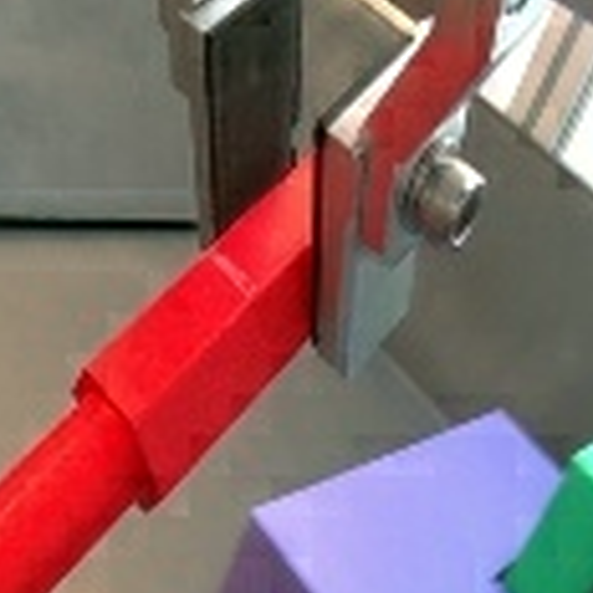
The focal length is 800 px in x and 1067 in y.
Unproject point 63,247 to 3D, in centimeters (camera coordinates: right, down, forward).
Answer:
(-13.9, -2.1, 47.7)

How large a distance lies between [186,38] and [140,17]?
0.458 meters

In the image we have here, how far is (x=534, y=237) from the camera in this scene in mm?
553

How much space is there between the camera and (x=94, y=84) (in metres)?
0.523

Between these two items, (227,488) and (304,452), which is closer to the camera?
(227,488)

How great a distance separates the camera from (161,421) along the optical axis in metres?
0.119

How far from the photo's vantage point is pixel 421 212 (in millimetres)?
118

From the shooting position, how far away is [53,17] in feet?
1.661

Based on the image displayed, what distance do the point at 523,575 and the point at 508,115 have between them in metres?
0.309

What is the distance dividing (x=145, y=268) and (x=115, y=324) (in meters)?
0.068

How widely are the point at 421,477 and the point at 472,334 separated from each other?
0.208 m

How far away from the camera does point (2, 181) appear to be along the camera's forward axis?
1.494 ft

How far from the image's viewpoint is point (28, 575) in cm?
10.8

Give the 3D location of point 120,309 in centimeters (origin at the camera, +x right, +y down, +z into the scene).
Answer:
(-10.1, 0.6, 45.7)

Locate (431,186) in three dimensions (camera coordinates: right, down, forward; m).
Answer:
(0.019, -0.011, 0.116)

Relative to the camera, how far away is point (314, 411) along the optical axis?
1.588 feet

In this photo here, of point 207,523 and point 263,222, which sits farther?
point 207,523

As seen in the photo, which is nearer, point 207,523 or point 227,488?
point 207,523

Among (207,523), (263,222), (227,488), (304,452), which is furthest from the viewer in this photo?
(304,452)

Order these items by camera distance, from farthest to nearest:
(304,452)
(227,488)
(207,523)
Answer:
(304,452) → (227,488) → (207,523)

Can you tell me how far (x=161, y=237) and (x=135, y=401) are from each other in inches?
17.32

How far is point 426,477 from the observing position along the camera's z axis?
1.223 feet
